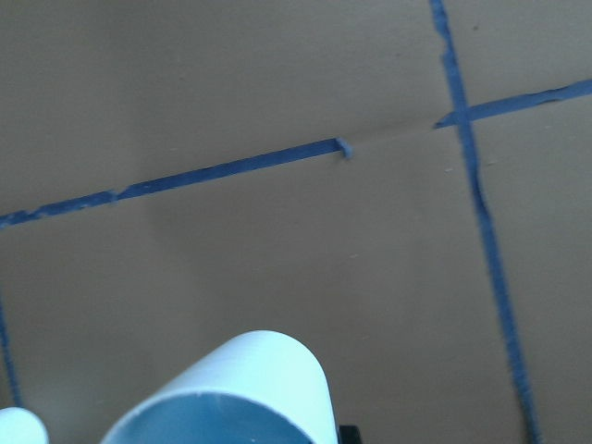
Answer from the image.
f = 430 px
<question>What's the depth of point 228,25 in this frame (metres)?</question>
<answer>Point 228,25 sits about 0.320 metres away.</answer>
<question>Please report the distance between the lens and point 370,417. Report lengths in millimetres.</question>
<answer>It's about 317 millimetres away.</answer>
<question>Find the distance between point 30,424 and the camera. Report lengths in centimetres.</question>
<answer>Maybe 34.7 centimetres.</answer>
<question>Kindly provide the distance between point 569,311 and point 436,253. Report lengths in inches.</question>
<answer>I'd say 3.8 inches.</answer>
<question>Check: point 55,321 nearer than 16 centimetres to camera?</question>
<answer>nope</answer>
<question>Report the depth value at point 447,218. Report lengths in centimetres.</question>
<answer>30.4 centimetres or so.</answer>
